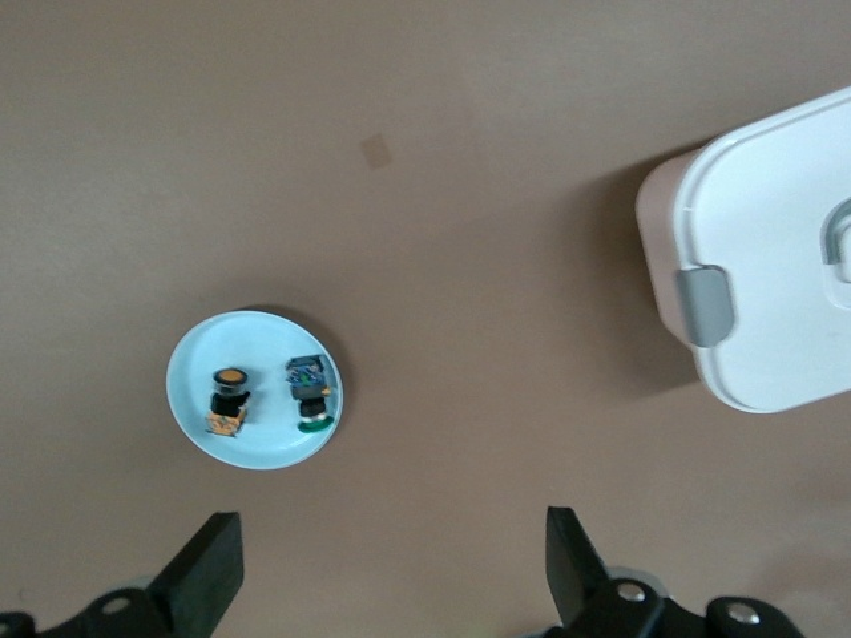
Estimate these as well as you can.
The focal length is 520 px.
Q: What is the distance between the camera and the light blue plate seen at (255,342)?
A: Estimated at 549 millimetres.
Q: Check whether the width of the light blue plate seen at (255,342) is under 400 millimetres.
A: yep
